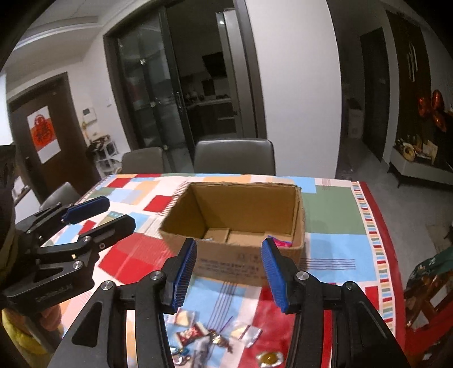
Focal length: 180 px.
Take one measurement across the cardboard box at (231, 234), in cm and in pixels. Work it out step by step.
True size ~ 19.9 cm
Endpoints: (231, 282), (232, 183)
Size in pixels = sqrt((232 - 231)**2 + (282 - 183)**2) = 99 px
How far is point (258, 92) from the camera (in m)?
1.098
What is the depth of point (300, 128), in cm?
116.7
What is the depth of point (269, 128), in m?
1.250
